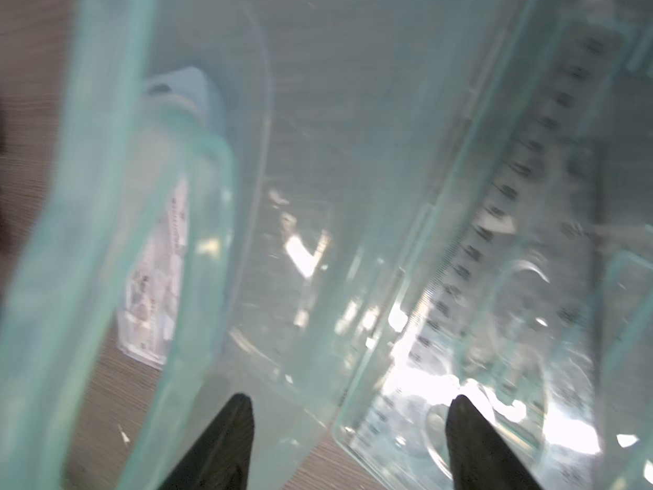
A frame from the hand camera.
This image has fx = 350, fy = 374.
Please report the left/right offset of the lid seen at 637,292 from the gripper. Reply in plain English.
Seen from the wrist camera, the lid seen at 637,292 is offset from the fingertips by 11.3 cm to the right.
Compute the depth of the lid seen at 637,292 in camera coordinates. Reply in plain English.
The camera sees the lid seen at 637,292 at a depth of 14.4 cm.
